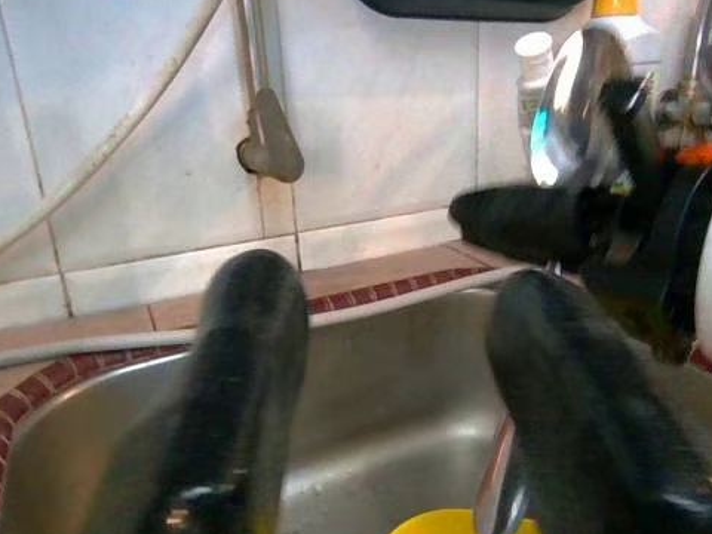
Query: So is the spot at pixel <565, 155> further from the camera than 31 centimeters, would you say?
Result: no
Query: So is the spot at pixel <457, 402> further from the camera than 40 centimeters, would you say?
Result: yes
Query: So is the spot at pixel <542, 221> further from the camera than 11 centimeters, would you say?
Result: yes
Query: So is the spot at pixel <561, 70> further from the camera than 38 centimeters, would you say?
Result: no
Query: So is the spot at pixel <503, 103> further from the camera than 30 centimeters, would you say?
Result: yes
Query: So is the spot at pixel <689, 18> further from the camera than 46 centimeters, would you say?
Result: yes
